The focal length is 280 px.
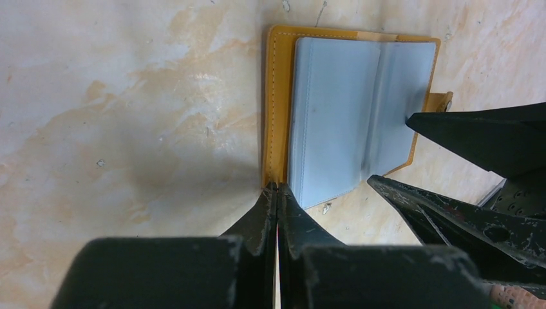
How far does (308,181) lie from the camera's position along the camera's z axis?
16.7 cm

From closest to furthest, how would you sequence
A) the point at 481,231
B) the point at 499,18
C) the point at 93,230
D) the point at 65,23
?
the point at 65,23 < the point at 93,230 < the point at 481,231 < the point at 499,18

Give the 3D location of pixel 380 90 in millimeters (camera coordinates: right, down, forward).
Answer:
(67, -42, 180)

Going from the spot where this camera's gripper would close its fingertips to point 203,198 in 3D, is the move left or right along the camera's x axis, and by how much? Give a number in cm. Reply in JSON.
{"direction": "left", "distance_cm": 3.5}

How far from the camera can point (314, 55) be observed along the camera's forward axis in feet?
0.459

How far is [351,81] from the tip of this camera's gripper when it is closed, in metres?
0.076

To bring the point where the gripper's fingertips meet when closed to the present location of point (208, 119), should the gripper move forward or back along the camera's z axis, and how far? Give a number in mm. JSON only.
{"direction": "back", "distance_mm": 28}

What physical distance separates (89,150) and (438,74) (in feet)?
0.830

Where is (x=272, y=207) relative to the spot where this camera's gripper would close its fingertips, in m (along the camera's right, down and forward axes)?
(-0.002, 0.001, -0.042)

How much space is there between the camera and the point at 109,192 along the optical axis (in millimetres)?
106

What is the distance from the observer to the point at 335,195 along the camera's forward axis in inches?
7.41

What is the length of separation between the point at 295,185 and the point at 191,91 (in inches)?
3.08

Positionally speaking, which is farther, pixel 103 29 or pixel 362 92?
pixel 362 92

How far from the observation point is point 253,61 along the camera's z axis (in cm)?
12.6

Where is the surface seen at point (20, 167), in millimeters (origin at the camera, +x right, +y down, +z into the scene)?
(-82, 4, 88)

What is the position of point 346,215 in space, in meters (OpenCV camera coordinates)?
(0.053, 0.047, 0.214)

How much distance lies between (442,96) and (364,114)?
3.46 inches

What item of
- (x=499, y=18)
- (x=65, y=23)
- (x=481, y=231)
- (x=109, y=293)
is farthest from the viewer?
(x=499, y=18)

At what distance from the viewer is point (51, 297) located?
105 millimetres

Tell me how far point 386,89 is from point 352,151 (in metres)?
0.048

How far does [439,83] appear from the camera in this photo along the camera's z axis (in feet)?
0.786

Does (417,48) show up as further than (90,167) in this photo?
Yes

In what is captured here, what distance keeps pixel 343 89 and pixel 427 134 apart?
90 mm

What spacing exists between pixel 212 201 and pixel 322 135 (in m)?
0.072

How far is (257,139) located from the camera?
0.462 feet

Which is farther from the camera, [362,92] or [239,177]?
[362,92]

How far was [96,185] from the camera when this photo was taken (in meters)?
0.102
